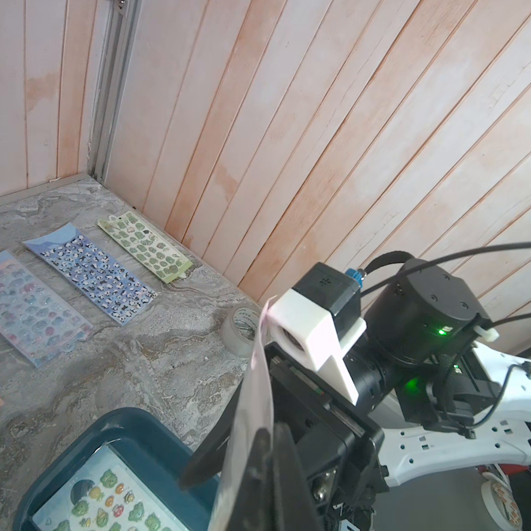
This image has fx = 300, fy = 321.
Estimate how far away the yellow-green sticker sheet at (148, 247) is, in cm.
65.0
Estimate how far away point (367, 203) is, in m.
0.608
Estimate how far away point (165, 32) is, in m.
0.570
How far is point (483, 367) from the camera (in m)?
0.290
